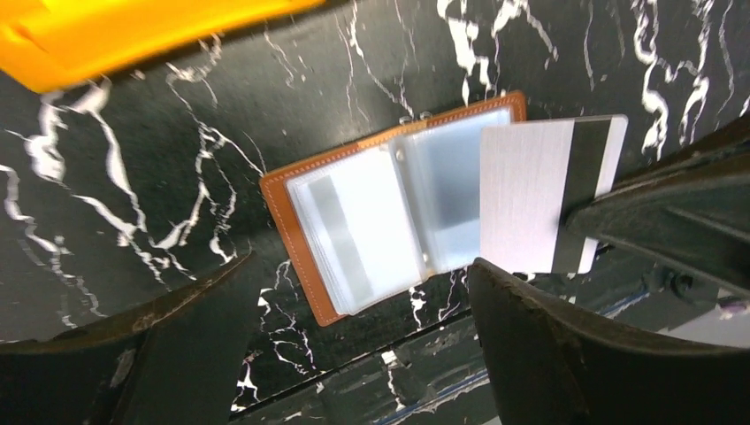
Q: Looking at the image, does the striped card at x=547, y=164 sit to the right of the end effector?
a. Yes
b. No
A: a
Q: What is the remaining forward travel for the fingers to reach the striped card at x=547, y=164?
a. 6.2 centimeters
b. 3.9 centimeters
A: b
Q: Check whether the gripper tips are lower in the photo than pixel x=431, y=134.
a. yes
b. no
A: a
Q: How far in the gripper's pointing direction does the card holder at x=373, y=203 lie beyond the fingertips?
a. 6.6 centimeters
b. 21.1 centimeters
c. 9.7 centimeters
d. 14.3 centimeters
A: a
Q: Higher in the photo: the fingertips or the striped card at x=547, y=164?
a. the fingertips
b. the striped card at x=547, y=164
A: b
